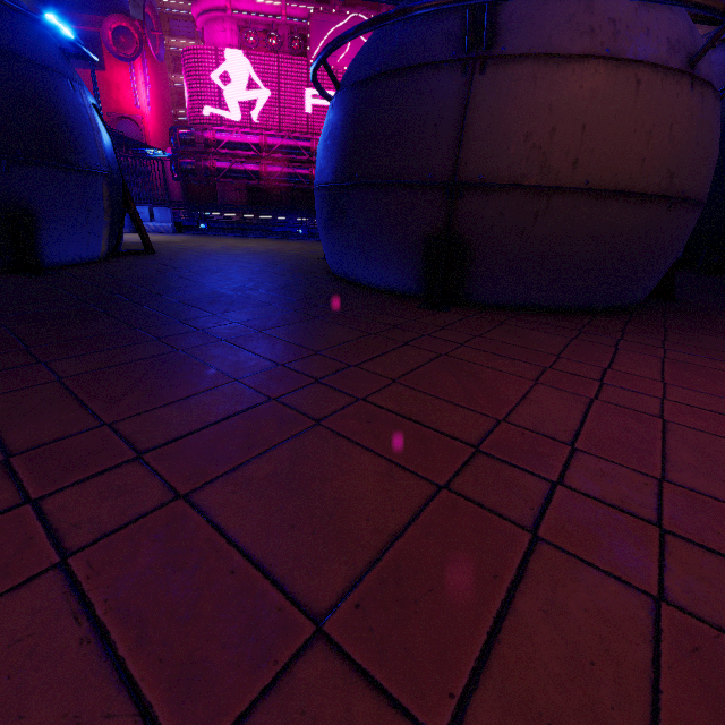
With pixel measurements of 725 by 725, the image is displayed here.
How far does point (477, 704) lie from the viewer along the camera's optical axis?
3.34 ft

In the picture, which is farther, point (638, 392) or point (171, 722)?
point (638, 392)

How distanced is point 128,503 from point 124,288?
495cm

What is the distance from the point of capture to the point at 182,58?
35.5 metres

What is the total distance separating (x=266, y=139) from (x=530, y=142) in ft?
128

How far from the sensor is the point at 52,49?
6512 millimetres

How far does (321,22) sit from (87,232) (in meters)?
40.3

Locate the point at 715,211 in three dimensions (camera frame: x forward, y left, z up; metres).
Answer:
(14.77, -14.38, 6.16)

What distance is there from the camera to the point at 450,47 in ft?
16.0

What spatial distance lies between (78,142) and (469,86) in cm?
680

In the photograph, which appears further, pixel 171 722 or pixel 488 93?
pixel 488 93

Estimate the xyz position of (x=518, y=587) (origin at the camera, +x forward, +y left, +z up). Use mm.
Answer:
(1353, -581, -839)

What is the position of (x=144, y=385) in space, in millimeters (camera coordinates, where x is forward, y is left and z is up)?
(2643, 1590, -169)

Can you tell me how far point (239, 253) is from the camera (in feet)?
34.2

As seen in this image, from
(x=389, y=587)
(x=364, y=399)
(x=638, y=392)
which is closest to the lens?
(x=389, y=587)

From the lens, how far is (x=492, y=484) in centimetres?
188

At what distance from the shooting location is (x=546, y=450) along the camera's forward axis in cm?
219

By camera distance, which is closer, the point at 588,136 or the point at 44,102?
the point at 588,136

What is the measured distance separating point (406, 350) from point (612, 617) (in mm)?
2649

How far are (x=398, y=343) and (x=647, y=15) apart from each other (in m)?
5.39

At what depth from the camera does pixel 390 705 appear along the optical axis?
1.00 meters

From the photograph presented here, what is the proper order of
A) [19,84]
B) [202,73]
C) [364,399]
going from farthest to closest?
1. [202,73]
2. [19,84]
3. [364,399]

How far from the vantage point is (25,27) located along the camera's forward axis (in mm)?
6012
